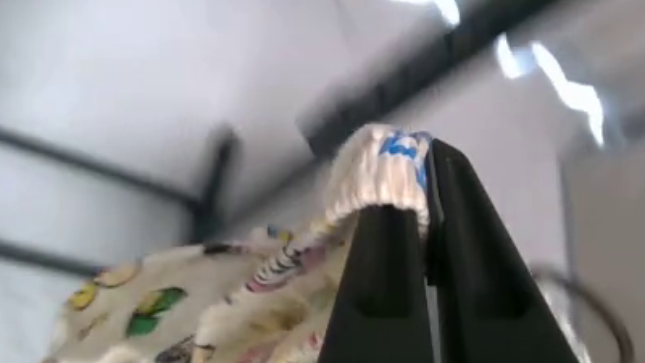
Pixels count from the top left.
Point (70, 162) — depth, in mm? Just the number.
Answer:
781
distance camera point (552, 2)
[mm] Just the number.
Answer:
242
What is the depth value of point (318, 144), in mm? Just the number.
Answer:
437
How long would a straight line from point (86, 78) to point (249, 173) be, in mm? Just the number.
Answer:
285
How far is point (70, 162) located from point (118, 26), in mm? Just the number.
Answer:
241
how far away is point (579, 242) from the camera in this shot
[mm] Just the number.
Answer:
1213
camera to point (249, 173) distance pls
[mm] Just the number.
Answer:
900
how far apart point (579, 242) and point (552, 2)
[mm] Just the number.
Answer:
1123
